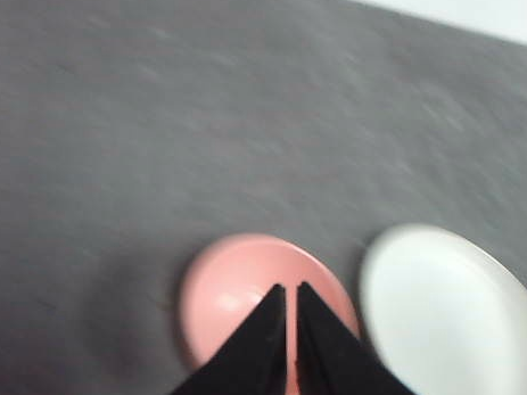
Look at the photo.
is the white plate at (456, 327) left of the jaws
no
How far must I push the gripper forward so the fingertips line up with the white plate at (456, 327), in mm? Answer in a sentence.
The axial distance from the jaws to the white plate at (456, 327) is 290 mm.
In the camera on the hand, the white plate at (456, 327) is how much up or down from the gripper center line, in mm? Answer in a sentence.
The vertical component of the white plate at (456, 327)'s offset from the gripper axis, in the wrist image, is 226 mm down.
